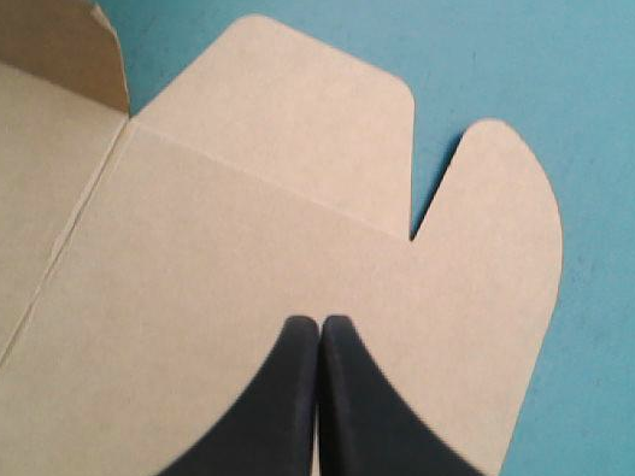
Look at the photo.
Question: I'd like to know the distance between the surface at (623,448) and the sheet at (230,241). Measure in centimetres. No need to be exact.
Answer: Estimated: 28 centimetres.

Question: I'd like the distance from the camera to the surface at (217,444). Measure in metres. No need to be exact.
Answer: That's 0.08 metres.

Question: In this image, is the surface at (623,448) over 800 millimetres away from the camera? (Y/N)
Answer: N

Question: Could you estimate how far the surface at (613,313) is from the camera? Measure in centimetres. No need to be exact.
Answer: The depth is 40 centimetres.

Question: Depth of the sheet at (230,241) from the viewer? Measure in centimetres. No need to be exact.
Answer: It's 35 centimetres away.

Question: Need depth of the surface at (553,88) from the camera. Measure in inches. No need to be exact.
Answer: 16 inches from the camera.

